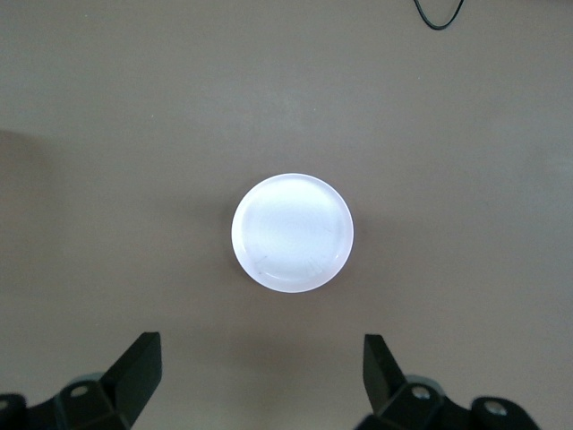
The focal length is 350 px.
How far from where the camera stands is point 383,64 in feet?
1.64

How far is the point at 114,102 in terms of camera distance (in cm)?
50.7

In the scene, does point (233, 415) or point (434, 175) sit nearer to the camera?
point (434, 175)

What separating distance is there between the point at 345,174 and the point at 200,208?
0.23m

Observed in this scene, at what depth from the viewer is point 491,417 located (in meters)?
0.09

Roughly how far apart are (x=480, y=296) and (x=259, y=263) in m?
0.37

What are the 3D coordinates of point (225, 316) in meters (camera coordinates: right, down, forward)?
(-0.104, 0.164, 0.567)

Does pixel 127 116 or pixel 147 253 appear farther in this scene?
pixel 147 253

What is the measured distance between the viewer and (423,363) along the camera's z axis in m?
0.58

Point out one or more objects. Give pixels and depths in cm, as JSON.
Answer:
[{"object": "table", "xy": [260, 377], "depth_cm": 58.7}]

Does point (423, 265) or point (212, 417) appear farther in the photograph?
point (212, 417)

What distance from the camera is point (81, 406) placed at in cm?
9.9

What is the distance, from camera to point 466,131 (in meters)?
0.52

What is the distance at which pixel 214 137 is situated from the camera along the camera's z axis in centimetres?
51.7

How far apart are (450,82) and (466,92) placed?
0.03 metres

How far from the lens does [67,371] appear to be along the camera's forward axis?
581 millimetres

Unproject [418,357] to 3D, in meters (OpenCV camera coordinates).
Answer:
(0.220, 0.240, 0.583)

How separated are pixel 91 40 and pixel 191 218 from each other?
290 millimetres
